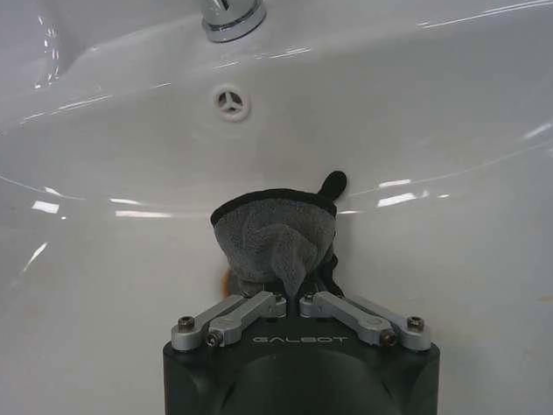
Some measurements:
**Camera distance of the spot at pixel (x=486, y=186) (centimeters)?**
22.5 centimeters

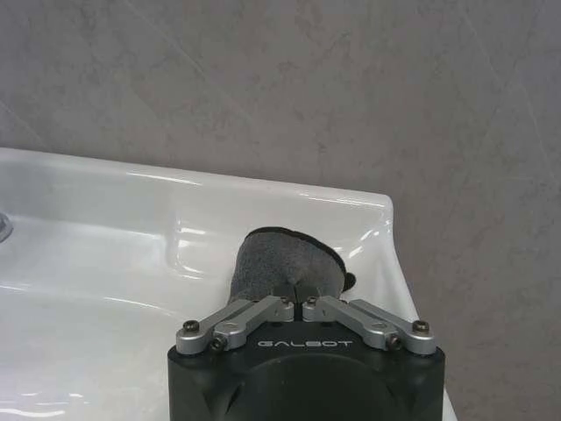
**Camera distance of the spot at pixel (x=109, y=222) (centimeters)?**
36.1 centimeters

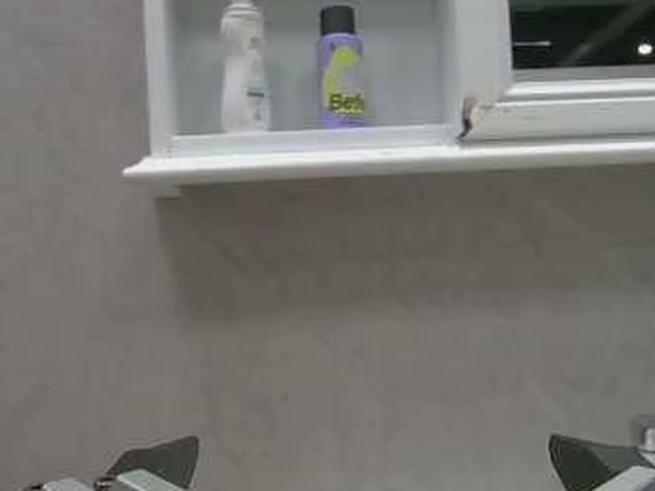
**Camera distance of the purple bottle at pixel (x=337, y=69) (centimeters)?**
23.1 centimeters

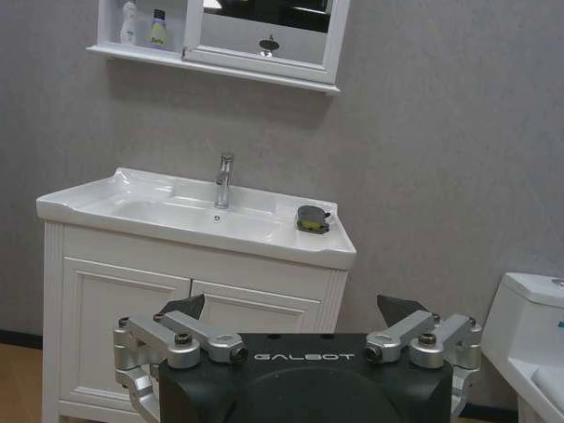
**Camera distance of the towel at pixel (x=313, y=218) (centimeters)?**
116.2 centimeters

